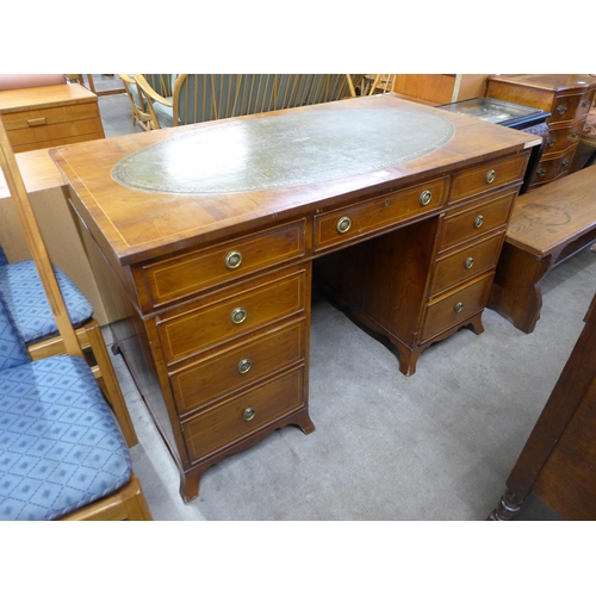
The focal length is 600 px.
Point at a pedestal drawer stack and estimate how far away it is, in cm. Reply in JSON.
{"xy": [230, 341], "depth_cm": 175.4}
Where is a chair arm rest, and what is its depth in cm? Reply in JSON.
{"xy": [151, 91], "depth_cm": 345.0}
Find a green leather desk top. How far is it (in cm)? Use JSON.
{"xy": [284, 150], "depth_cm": 193.6}
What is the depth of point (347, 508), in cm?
198.2
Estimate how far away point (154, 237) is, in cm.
148.0
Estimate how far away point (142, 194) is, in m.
1.645
